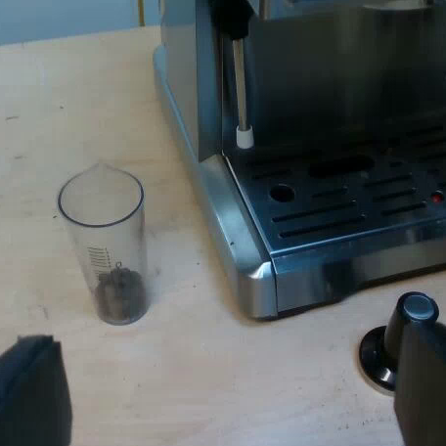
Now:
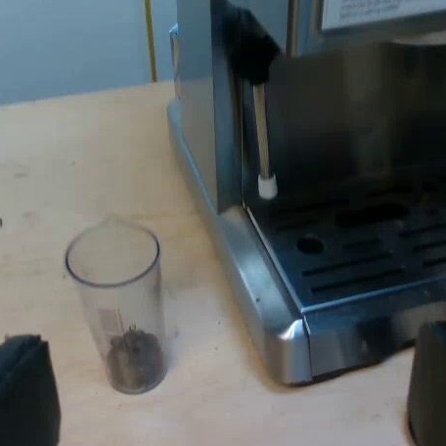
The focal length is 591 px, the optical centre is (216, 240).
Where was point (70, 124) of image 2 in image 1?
[59, 68]
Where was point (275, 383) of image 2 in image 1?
[245, 318]
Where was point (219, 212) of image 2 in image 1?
[200, 160]
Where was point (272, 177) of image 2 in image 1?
[249, 129]
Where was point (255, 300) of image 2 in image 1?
[230, 244]
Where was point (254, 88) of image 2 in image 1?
[234, 43]
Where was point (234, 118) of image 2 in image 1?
[214, 73]
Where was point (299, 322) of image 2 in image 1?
[268, 264]
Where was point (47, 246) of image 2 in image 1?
[38, 188]
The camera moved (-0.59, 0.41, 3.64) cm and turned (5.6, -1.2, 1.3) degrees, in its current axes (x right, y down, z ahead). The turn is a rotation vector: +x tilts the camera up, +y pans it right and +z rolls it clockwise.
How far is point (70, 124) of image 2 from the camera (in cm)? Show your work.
Same point in image 1: (59, 68)
Lens distortion: small
Corrected for the turn = (59, 68) rotated by (-5.6, 1.2, -1.3) degrees = (72, 133)
Shift in y = 133 − 124 = 9 px, too small to triangulate
Estimated depth ≈ 63.3 cm
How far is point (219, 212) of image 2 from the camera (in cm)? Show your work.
Same point in image 1: (200, 160)
Lens distortion: small
Corrected for the turn = (200, 160) rotated by (-5.6, 1.2, -1.3) degrees = (211, 218)
Shift in x = 211 − 219 = -8 px, too small to triangulate
Estimated depth ≈ 44.2 cm
